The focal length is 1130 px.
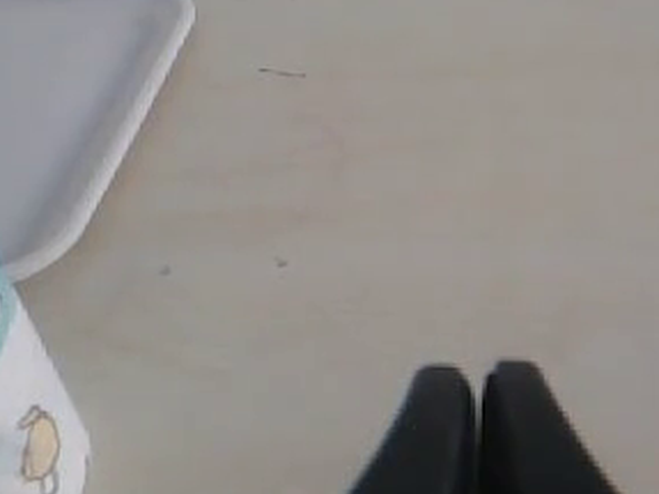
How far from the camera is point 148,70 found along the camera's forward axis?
1.562 feet

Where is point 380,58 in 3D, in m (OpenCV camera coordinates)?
(0.020, -0.078, 0.466)

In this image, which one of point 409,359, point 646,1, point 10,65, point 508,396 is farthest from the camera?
point 10,65

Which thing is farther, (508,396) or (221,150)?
(221,150)

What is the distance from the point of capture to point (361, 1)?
1.656ft

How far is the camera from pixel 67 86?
484mm

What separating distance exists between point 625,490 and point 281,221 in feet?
0.518

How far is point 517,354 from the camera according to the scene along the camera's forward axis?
33.3 cm

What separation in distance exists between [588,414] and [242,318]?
115 millimetres

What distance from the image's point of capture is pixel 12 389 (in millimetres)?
294

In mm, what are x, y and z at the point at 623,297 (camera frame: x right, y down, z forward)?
(90, 16, 341)

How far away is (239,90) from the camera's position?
0.465 m

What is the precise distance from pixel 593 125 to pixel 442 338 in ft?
0.378

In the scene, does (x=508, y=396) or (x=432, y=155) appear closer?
(x=508, y=396)

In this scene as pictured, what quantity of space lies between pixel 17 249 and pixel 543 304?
184 mm

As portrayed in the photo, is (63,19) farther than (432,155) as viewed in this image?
Yes

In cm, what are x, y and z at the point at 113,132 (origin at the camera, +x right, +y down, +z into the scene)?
(-8.2, -4.5, 44.8)

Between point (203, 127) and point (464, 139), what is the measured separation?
0.104 metres

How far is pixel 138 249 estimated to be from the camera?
1.317 feet

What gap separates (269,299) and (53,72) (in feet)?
0.594

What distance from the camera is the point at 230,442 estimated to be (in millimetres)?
331

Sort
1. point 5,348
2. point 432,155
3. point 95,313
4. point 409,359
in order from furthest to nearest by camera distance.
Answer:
point 432,155 → point 95,313 → point 409,359 → point 5,348

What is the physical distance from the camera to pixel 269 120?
44.6 cm
